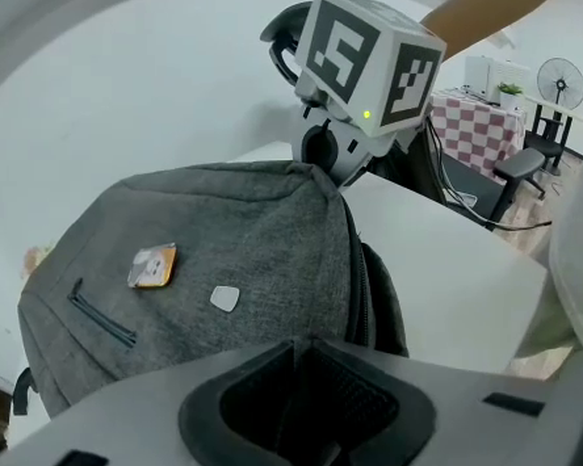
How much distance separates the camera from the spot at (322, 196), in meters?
Approximately 0.174m.
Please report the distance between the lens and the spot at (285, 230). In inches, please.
Approximately 6.6in.
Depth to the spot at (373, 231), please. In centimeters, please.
Approximately 20.1cm.
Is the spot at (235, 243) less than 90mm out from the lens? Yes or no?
No.
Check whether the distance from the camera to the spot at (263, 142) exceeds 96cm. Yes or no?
No.
